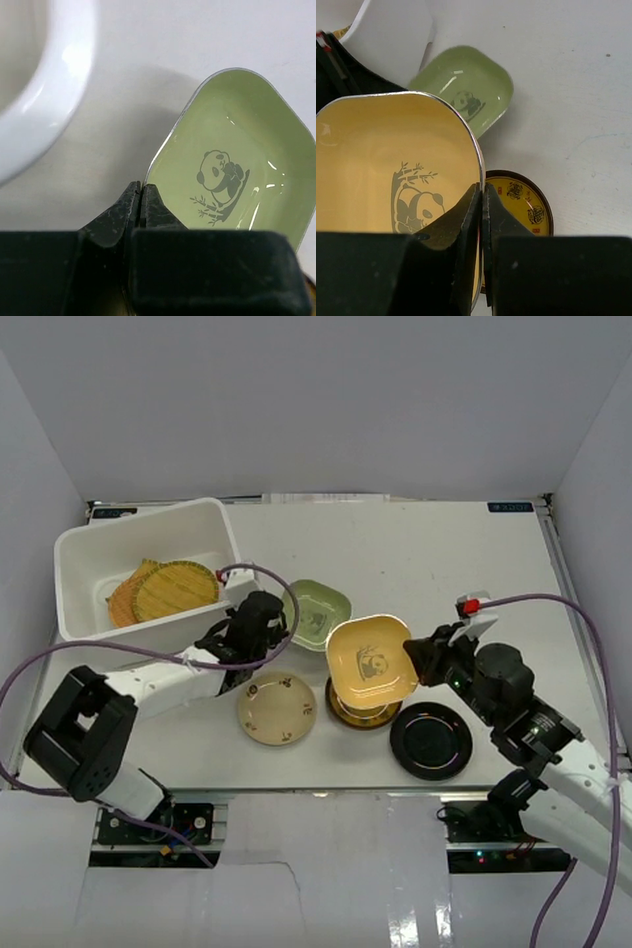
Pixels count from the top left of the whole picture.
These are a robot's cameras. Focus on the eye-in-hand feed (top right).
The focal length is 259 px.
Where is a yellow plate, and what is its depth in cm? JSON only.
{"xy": [382, 165], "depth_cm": 19.7}
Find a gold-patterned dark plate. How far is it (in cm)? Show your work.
Location: (523, 204)
Opposite edges: (494, 170), (553, 228)
Size in pixels = sqrt((553 - 494)^2 + (228 - 170)^2) = 83 px
Actual size ≈ 10.9 cm
Distance from the camera = focal length * actual size / size in pixels = 259 * 10.9 / 83 = 34.0 cm
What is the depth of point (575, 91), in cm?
38.2
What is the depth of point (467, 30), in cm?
52.1
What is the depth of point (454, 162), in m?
0.173
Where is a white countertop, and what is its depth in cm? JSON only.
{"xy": [611, 99], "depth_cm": 35.8}
